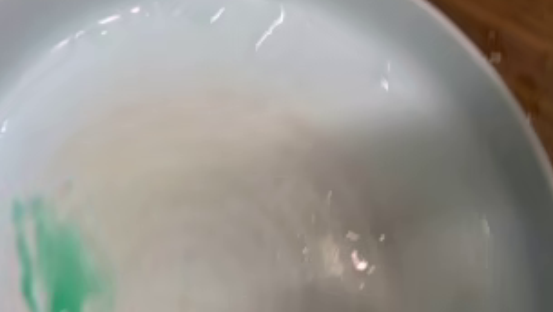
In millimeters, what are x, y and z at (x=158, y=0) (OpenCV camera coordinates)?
(-32, -42, 163)

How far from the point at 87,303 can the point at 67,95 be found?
0.06m

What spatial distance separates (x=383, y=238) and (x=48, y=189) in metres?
0.09

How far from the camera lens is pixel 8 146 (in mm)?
170

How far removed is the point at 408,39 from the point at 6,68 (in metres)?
0.11

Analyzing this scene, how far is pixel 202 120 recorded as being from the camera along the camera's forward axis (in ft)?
0.53

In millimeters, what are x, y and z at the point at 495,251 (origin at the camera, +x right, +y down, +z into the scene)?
(55, 24, 144)

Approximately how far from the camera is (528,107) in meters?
0.16

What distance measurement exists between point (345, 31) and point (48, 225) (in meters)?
0.10

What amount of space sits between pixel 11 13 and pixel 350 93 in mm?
94

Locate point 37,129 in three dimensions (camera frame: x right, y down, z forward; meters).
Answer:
(-0.067, -0.007, 0.169)

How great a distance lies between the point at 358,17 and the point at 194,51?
0.148 feet

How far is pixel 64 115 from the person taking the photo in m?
0.17

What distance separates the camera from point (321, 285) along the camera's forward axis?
154 mm

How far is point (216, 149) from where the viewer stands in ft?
0.53

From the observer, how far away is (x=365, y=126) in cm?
15.6

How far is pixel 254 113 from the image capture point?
16.1cm

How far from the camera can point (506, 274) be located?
0.467 feet
